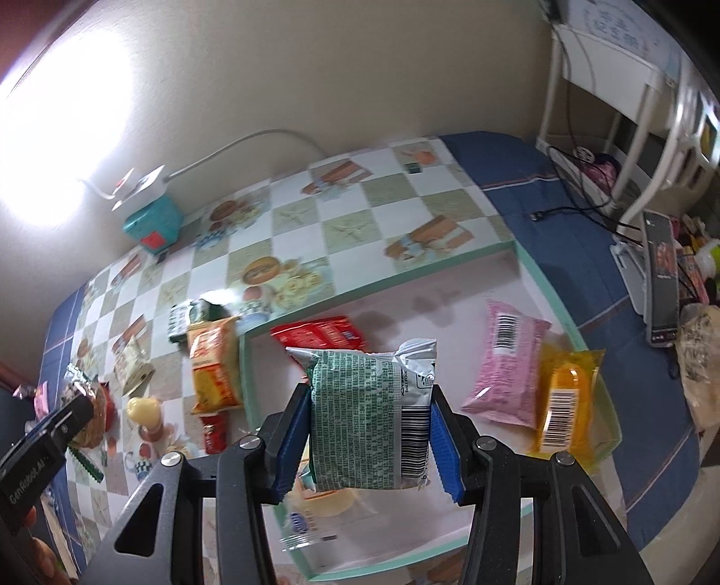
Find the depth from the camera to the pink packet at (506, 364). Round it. Depth: 19 centimeters.
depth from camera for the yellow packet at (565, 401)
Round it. About 16 centimeters.
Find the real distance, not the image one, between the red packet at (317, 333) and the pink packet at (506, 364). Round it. ~15 centimeters
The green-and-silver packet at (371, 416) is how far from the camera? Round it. The camera is 10 centimeters from the green-and-silver packet at (371, 416).
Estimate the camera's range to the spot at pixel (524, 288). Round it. Approximately 25 centimeters.
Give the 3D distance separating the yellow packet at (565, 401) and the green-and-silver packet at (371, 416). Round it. ~16 centimeters
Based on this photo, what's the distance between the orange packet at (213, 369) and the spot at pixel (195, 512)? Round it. Roughly 19 centimeters.
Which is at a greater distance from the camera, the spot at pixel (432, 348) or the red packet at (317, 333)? The red packet at (317, 333) is further away.
